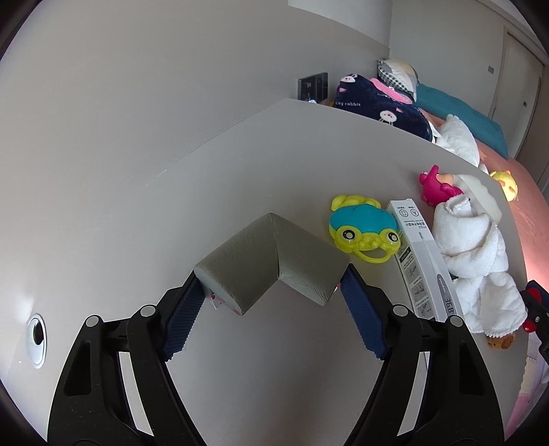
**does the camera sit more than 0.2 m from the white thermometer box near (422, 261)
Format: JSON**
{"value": false}

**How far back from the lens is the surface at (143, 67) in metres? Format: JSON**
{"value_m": 0.144}

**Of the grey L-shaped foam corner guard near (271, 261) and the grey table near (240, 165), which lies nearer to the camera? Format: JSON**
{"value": "grey L-shaped foam corner guard"}

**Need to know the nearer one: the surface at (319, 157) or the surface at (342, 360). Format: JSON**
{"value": "surface at (342, 360)"}

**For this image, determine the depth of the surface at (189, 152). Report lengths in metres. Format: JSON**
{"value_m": 0.261}

